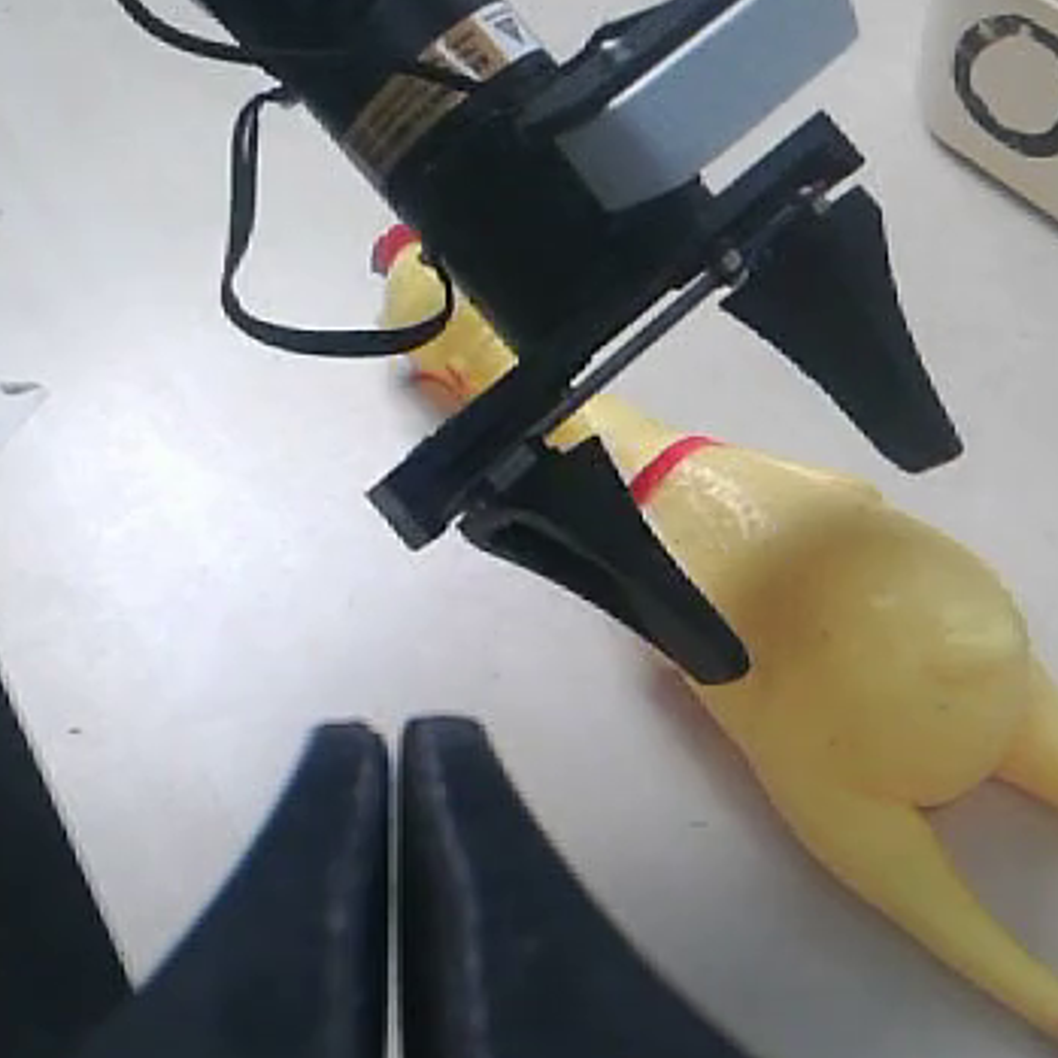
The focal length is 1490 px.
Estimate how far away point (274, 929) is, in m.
0.084
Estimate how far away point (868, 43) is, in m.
0.689
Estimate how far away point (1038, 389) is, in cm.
53.9
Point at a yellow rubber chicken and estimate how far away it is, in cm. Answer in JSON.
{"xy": [898, 689], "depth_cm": 38.6}
